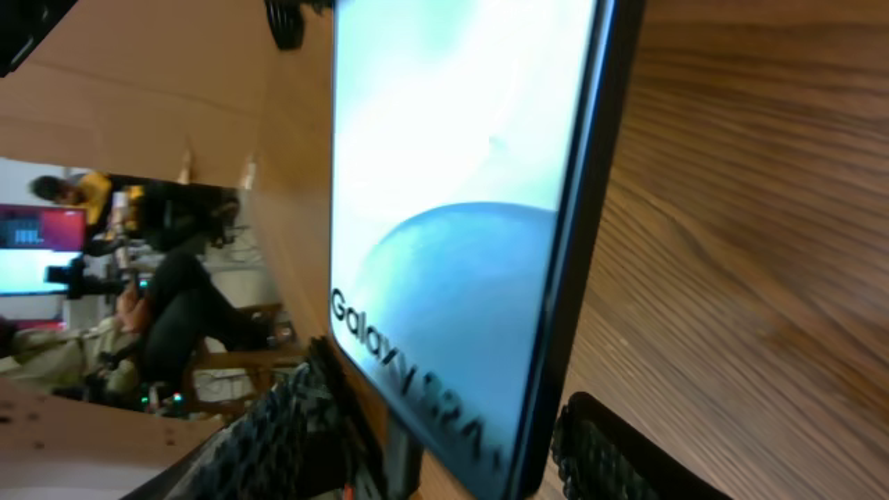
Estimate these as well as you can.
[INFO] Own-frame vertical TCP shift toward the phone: Up.
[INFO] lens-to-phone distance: 7.0 cm.
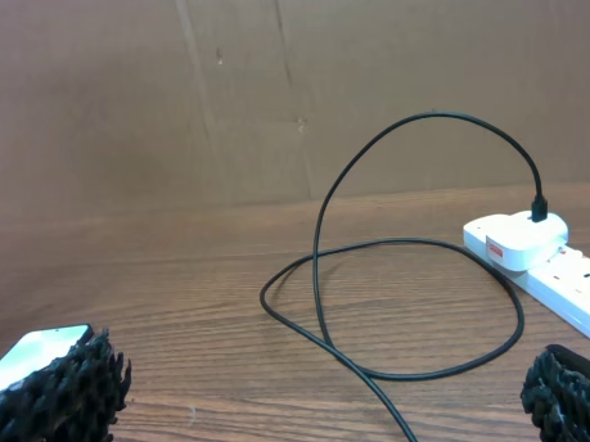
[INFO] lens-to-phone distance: 40.7 cm.
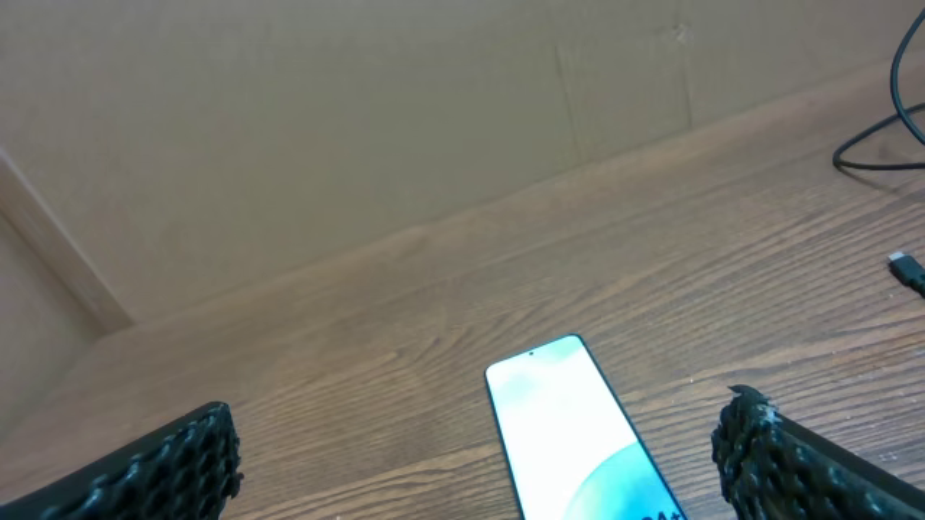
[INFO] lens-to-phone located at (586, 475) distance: 24.7 cm.
